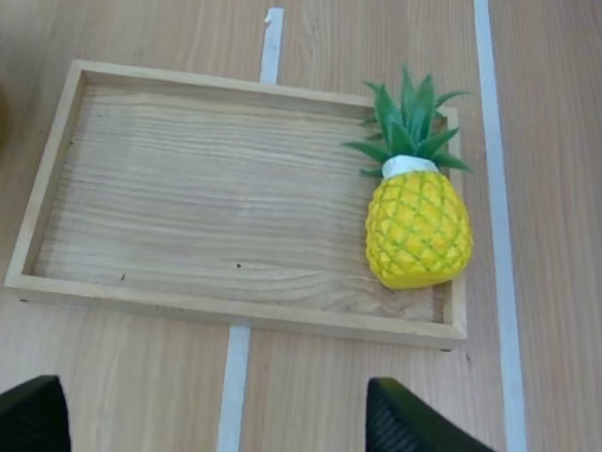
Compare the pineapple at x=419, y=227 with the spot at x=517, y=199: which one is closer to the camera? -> The pineapple at x=419, y=227
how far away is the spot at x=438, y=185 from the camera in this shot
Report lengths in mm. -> 299 millimetres
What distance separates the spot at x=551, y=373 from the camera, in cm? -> 32.8 centimetres
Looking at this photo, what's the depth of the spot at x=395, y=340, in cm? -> 31.6 centimetres
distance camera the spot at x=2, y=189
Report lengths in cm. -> 33.6 centimetres
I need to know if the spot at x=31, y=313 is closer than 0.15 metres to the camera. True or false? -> False
